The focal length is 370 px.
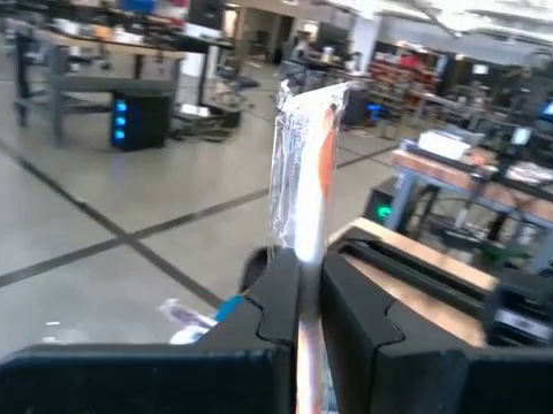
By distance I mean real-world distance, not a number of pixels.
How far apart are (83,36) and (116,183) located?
1177mm

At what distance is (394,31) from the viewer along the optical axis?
4.847m

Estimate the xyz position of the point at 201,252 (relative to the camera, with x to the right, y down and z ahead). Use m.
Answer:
(-0.438, 0.264, 2.157)

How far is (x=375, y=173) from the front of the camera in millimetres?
4158

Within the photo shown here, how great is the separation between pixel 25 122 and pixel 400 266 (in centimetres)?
383.4

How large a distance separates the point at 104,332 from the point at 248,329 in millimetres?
1652

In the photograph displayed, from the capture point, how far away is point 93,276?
5.789ft

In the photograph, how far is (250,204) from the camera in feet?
9.507

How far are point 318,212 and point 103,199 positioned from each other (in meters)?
2.619

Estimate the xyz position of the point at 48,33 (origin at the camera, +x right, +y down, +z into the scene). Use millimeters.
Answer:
(-1690, -1287, 2739)

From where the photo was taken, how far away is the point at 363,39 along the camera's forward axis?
194.35 inches

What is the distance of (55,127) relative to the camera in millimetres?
3161

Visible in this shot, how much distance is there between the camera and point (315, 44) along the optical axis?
498.0 centimetres

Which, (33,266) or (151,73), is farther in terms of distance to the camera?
(151,73)

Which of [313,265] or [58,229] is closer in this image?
[313,265]

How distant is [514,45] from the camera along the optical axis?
447.0cm

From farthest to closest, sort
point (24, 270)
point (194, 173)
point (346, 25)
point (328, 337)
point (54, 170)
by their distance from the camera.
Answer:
1. point (346, 25)
2. point (194, 173)
3. point (54, 170)
4. point (24, 270)
5. point (328, 337)

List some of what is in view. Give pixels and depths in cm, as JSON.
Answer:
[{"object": "wrapped orange toothbrush", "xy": [300, 197], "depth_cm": 10.1}]
